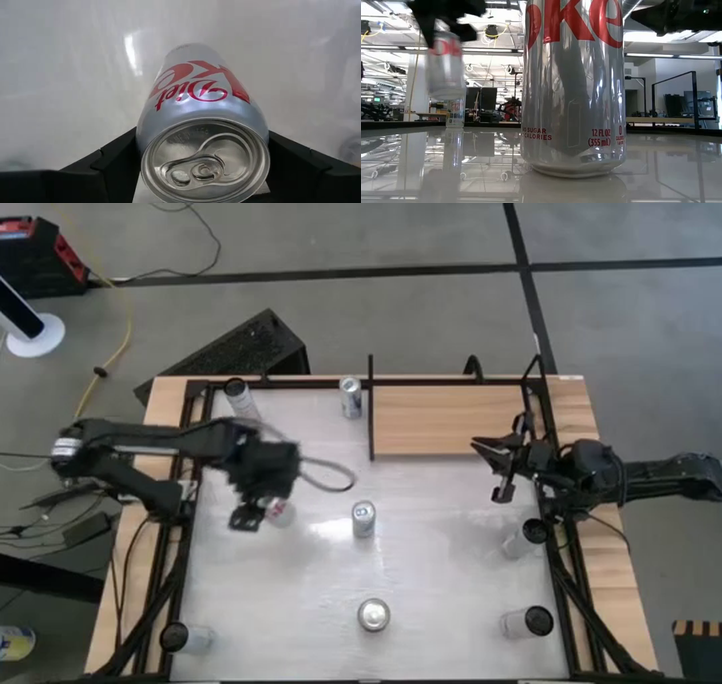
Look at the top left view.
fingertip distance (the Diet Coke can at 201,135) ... 2.9 centimeters
